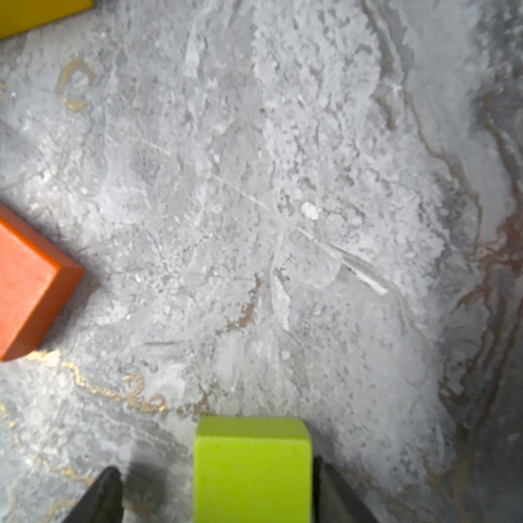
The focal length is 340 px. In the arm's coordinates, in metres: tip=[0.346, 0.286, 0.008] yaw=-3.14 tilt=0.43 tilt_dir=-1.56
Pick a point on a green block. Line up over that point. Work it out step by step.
Green block: at (252, 454)
Spot straight below the gripper: (221, 486)
Error right in the picture ≈ 0.007 m
Error up in the picture ≈ 0.016 m
Picture right, in the arm's axes = (cos(yaw), sin(yaw)) = (cos(-3.14), sin(-3.14)) = (-1.000, -0.002)
Picture up, in the arm's axes = (-sin(yaw), cos(yaw)) = (0.002, -1.000)
Move = error right × picture right + error up × picture up = 0.007 × (-1.000, -0.002) + 0.016 × (0.002, -1.000) = (-0.007, -0.016) m
New position = tip + move = (0.346, 0.286) + (-0.007, -0.016) = (0.339, 0.270) m
Length of the move = √((-0.007)² + (-0.016)²) = 0.017 m
Lined up already (within 0.02 m)? 0.017 < 0.02, so yes
